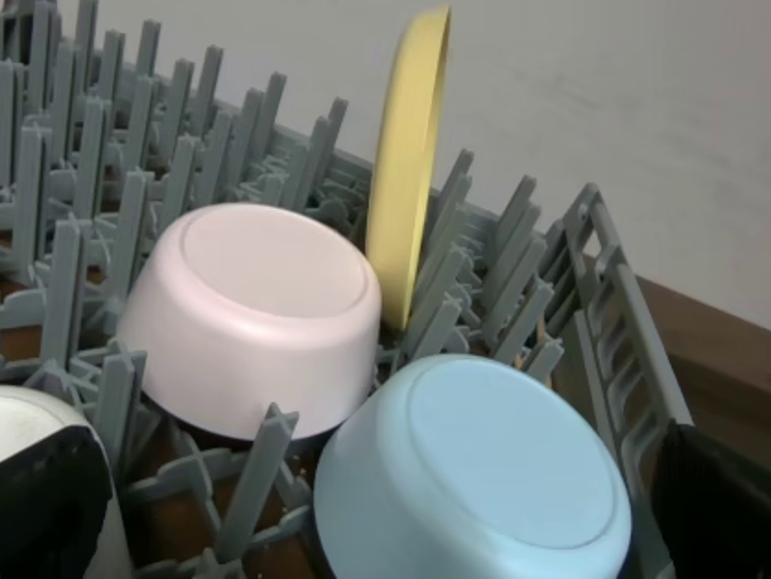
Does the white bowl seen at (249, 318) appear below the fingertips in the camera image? no
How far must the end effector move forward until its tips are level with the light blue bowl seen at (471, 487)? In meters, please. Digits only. 0.067
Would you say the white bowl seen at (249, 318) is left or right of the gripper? left
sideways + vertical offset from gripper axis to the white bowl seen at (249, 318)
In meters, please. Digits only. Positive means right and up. (-0.045, -0.049)
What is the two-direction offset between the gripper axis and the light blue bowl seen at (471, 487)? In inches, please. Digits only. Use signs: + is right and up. (1.3, -3.2)
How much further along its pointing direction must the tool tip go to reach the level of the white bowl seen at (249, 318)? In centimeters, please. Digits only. 11.8
